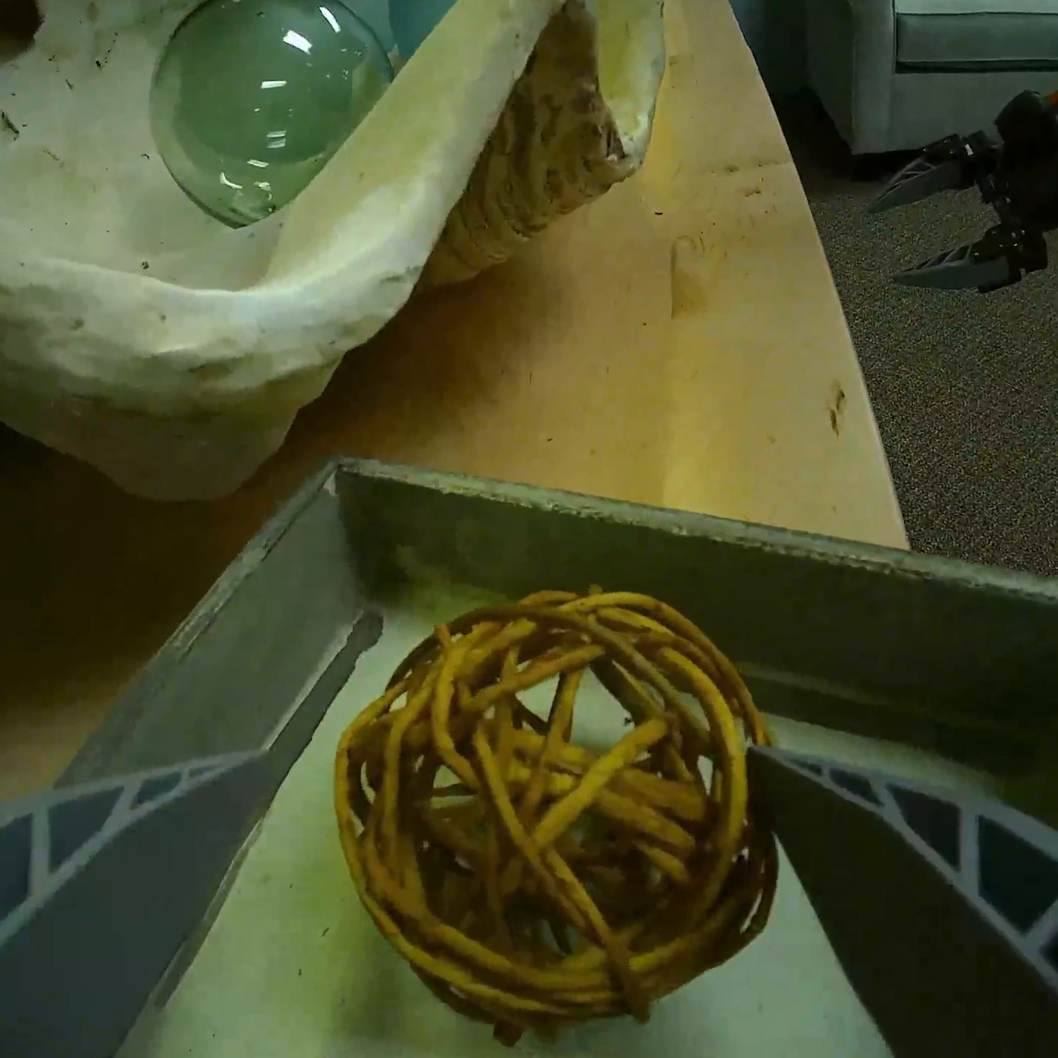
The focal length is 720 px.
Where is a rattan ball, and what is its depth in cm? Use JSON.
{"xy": [552, 878], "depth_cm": 9.5}
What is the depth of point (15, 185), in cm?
26.9
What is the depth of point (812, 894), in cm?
9.2
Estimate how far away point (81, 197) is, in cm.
30.1
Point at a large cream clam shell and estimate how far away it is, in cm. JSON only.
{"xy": [19, 200], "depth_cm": 26.9}
